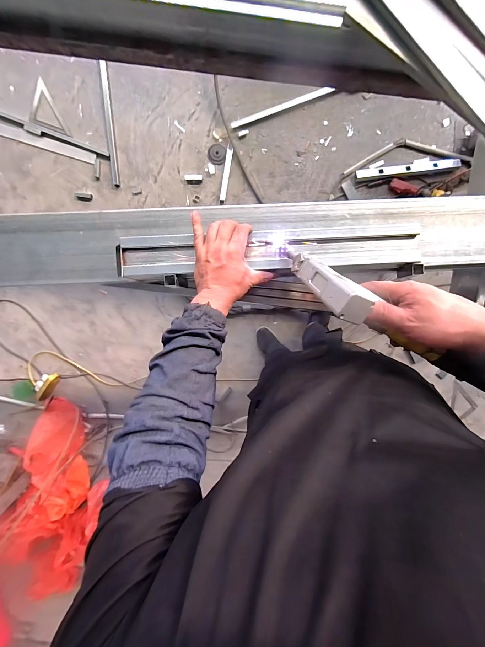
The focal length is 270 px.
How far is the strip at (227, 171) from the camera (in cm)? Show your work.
Edge pixels: (230, 146), (221, 205)
Physical size ≈ 29.5 cm
Size in the image = sqrt((230 - 221)^2 + (205 - 146)^2) = 60 px
Distance from the camera = focal length * physical size / size in the image = 270 * 29.5 / 60 = 132.8 cm
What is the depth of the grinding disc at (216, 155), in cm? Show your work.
Edge pixels: (217, 143), (217, 165)
Physical size ≈ 11.1 cm
Size in the image = 165 - 143 = 22 px
Distance from the camera = focal length * physical size / size in the image = 270 * 11.1 / 22 = 136.2 cm
